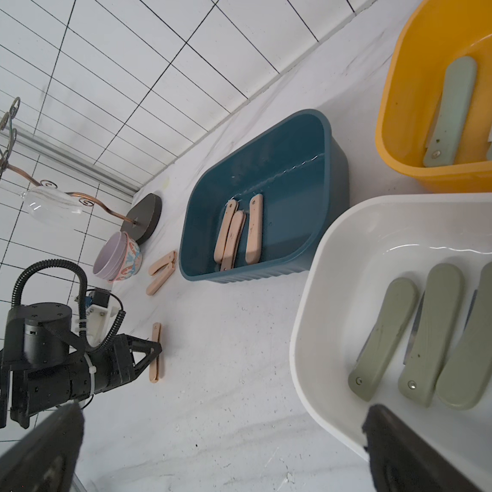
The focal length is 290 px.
**you're the gripper. is the yellow box seen at (452, 29) less than 30 inches from your fingertips? Reply YES or NO.**
YES

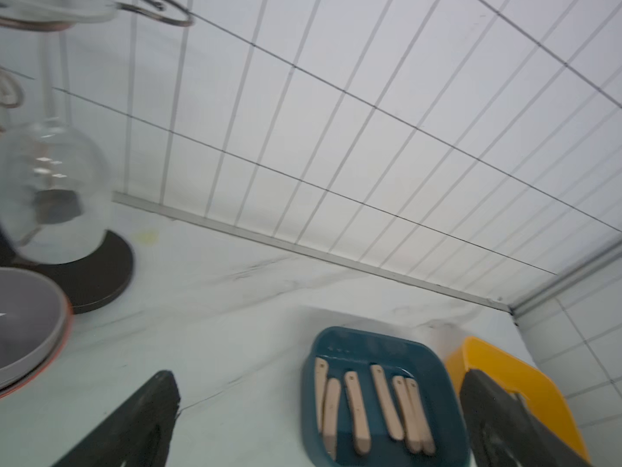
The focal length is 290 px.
**you're the gripper. is the dark blue storage box seen at (348, 349) less than 7.5 inches from your fingertips? Reply YES or NO.**
NO

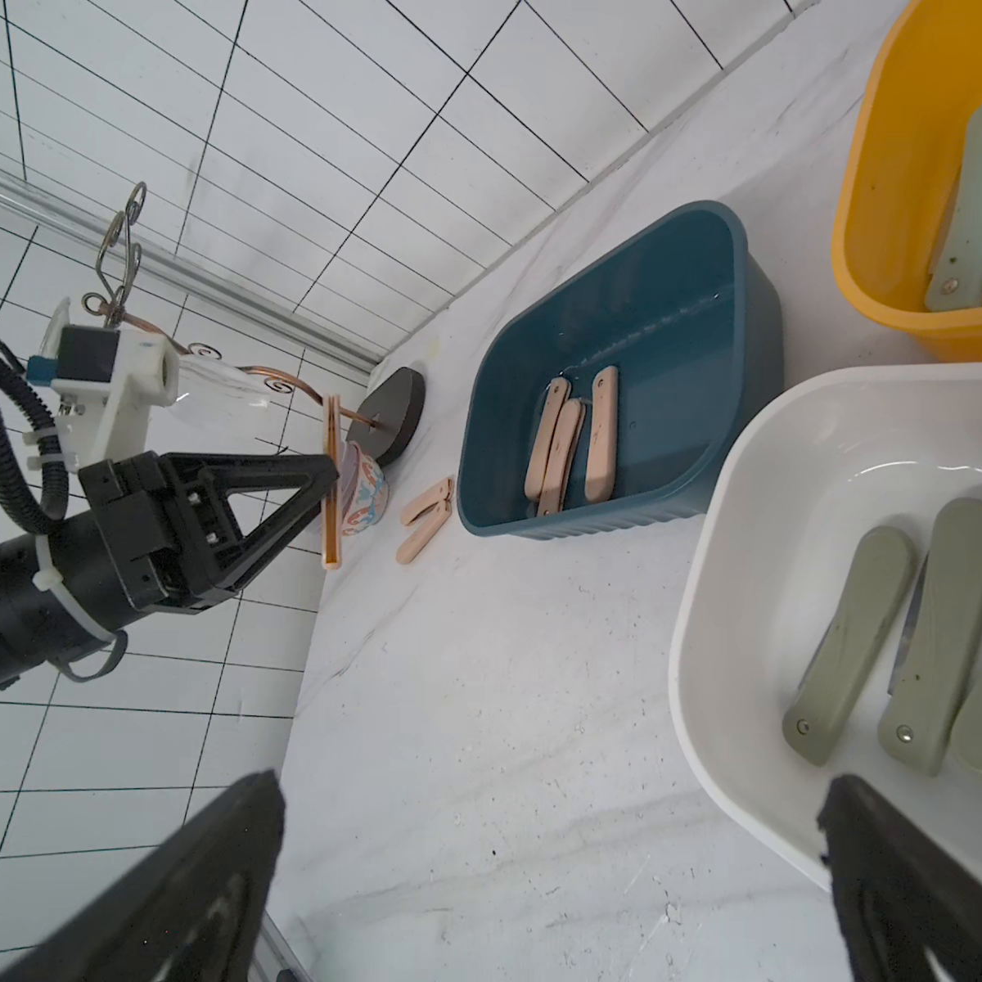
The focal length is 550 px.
**you're the gripper. is the yellow box seen at (961, 52) less than 6 inches from your fingertips? Reply YES or NO.**
NO

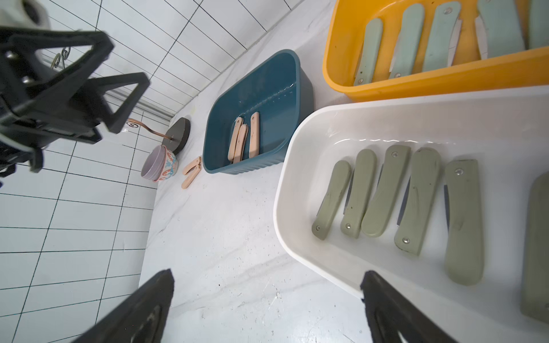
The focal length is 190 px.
**you're the gripper. is the yellow box seen at (445, 81) less than 5 inches from your fingertips? Reply YES or NO.**
NO

